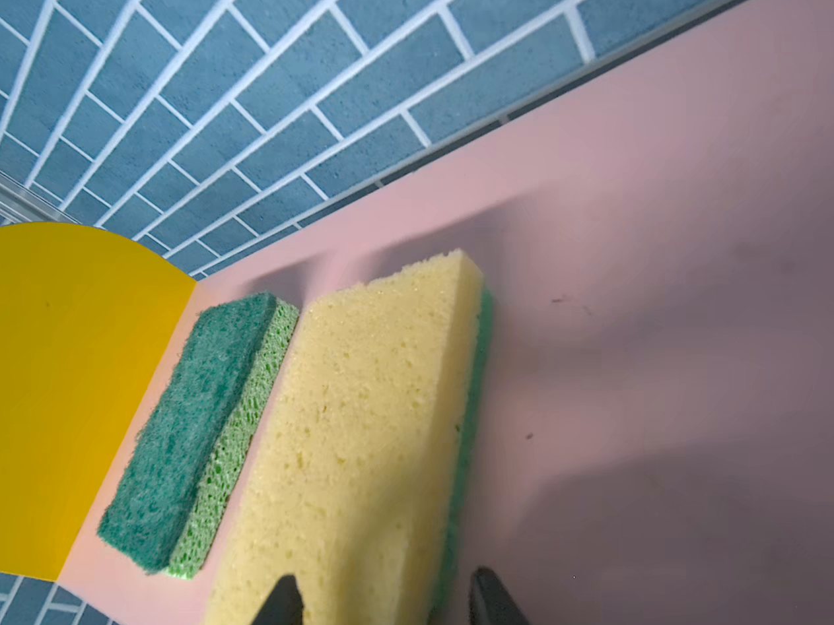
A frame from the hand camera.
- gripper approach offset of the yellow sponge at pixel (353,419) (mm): 40
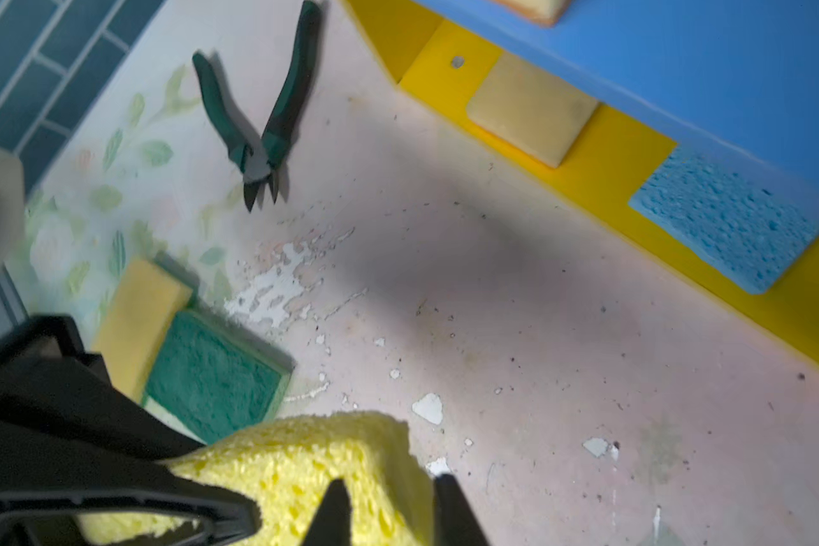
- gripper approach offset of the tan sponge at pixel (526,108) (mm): 214
